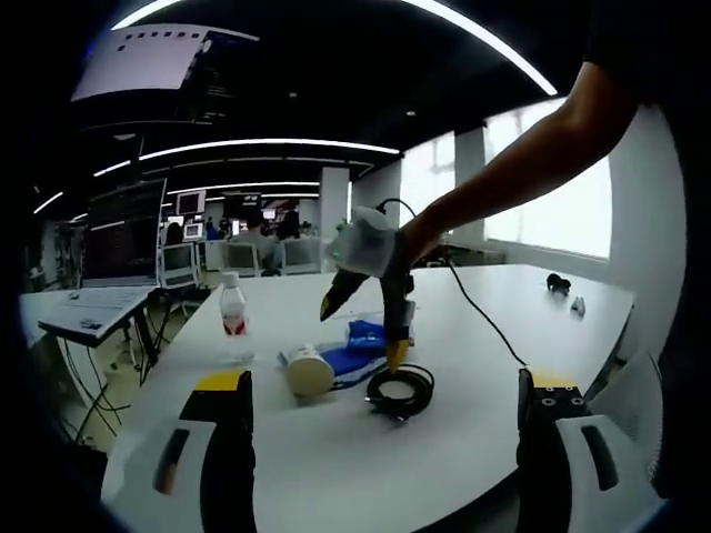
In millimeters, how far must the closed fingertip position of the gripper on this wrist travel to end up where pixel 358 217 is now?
176

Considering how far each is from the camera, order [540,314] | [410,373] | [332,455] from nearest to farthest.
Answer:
[332,455]
[410,373]
[540,314]

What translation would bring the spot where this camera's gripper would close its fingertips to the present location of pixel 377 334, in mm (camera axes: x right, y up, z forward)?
(1, -75, 354)

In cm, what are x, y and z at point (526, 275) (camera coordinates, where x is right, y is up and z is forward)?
(98.9, -1.1, 135.0)

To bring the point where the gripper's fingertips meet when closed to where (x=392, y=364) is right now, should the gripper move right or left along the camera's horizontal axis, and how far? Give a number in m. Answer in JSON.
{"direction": "right", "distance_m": 0.022}

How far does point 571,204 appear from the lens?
5.767 ft

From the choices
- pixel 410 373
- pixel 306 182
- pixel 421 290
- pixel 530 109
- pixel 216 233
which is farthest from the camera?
pixel 306 182

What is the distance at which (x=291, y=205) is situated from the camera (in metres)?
5.891

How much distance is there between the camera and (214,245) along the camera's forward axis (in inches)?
172.52

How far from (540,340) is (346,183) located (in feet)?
20.172

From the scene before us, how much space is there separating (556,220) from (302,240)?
2.800 meters

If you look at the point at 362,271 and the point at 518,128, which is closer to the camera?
the point at 362,271

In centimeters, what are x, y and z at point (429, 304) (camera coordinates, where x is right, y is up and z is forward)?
(17.6, -10.4, 78.6)

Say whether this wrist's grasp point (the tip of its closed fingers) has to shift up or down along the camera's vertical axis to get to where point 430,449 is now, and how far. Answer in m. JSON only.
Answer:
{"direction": "down", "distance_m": 0.168}

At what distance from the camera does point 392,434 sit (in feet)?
0.846

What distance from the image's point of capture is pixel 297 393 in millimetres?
328

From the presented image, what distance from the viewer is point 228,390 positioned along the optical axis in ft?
0.264

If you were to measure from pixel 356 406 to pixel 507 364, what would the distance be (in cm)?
31.6

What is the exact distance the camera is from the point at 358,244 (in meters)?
0.253

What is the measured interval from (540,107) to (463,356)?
3110mm

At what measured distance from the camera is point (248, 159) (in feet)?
14.304

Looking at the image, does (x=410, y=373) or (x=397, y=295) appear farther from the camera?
(x=410, y=373)

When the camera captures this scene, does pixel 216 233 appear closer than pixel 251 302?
No

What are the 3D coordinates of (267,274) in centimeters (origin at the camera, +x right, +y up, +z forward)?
(-120.6, -0.5, 236.4)

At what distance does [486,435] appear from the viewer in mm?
239

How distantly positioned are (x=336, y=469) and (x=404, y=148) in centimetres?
514.1

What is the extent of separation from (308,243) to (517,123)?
3008 mm
